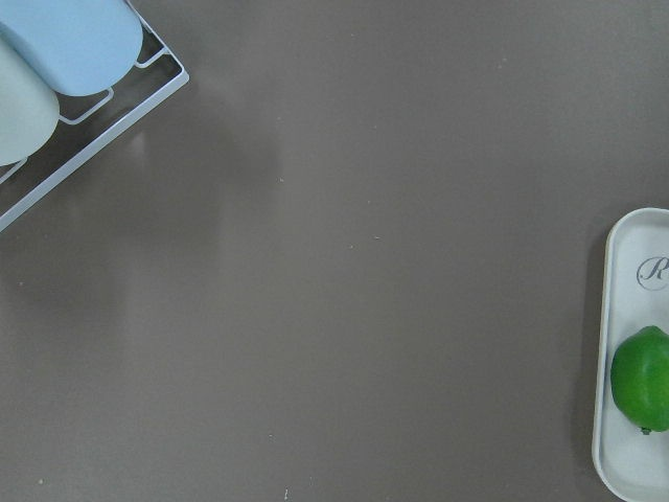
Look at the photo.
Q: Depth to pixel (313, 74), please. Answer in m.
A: 0.405
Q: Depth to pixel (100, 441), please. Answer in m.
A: 0.372
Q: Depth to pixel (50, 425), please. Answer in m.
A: 0.374
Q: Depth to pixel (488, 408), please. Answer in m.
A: 0.370
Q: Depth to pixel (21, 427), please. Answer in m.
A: 0.374
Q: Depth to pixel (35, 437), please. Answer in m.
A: 0.373
